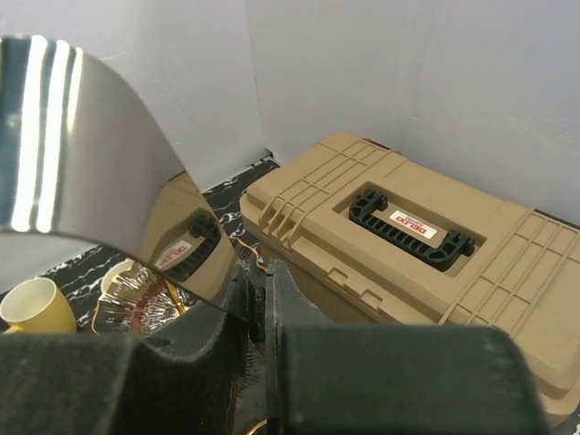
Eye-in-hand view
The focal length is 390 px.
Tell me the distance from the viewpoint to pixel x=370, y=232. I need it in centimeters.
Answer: That's 48 centimeters.
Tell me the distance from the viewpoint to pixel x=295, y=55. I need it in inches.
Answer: I'd say 30 inches.
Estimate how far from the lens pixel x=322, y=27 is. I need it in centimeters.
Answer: Somewhere near 68 centimeters.
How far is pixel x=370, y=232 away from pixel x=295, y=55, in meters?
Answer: That's roughly 0.45 meters.
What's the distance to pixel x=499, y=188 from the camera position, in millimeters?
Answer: That's 559 millimeters.
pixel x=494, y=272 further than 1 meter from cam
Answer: no
